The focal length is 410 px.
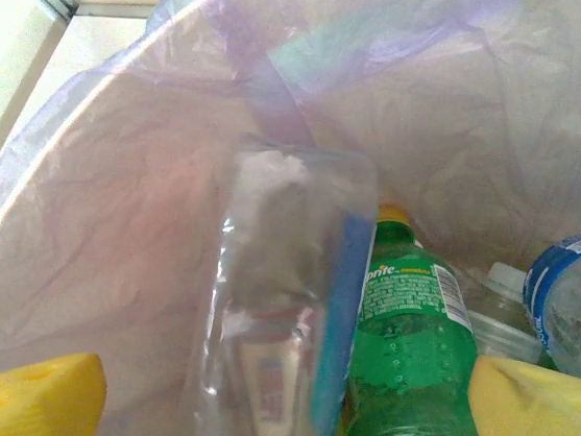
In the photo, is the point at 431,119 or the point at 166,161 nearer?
the point at 166,161

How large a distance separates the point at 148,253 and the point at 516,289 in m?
0.207

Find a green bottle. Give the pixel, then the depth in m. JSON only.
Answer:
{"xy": [409, 364], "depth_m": 0.156}

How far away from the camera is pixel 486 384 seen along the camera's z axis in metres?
0.087

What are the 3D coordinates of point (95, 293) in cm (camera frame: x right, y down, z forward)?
(-6.6, 2.6, 13.6)

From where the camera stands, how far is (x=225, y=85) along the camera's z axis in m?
0.131

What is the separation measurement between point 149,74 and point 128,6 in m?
0.626

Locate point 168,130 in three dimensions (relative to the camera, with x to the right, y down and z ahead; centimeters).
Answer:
(-3.9, -2.8, 13.2)

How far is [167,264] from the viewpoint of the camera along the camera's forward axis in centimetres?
16.3

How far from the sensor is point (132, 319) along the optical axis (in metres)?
0.155

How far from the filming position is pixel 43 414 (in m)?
0.071

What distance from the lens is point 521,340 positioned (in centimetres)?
18.8

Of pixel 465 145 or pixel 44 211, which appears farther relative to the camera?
pixel 465 145

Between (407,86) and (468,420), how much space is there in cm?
12.2

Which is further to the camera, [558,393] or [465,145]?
[465,145]

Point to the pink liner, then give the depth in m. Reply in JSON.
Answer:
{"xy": [138, 218], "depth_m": 0.141}

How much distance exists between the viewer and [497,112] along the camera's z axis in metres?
0.163

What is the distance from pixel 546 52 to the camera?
134mm

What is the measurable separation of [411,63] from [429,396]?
119 mm
